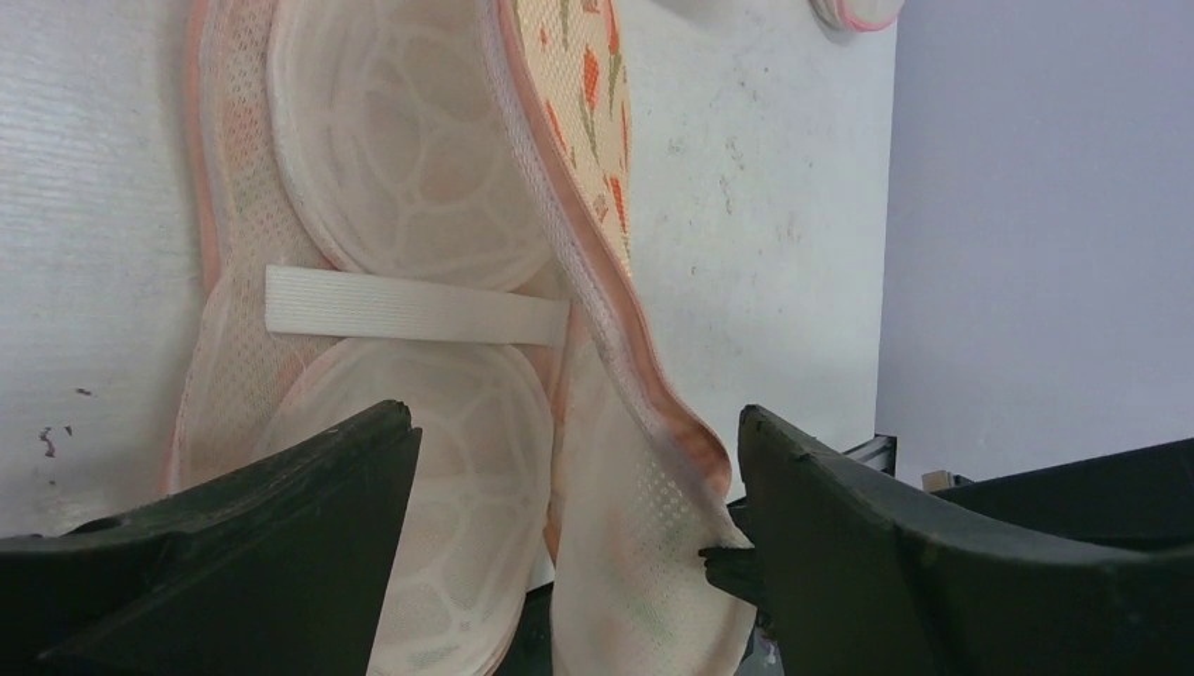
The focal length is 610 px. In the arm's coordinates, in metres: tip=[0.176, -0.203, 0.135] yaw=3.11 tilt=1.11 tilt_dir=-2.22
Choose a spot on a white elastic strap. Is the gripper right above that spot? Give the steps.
White elastic strap: pixel (321, 302)
Going straight down, the gripper lands at: (330, 374)
Gap right in the image ≈ -0.003 m
Gap up in the image ≈ 0.028 m
Image right, in the arm's axes = (cos(yaw), sin(yaw)) = (cos(3.11), sin(3.11)) = (-1.000, 0.032)
Image up, in the arm's axes = (-sin(yaw), cos(yaw)) = (-0.032, -1.000)
Move = gap right * image right + gap up * image up = -0.003 * (-1.000, 0.032) + 0.028 * (-0.032, -1.000) = (0.002, -0.028) m
Goal = tip + move = (0.176, -0.203) + (0.002, -0.028) = (0.178, -0.231) m
Length of the move = sqrt(0.002^2 + (-0.028)^2) = 0.028 m
Lined up (within 0.02 m)? 0.028 >= 0.02, so no
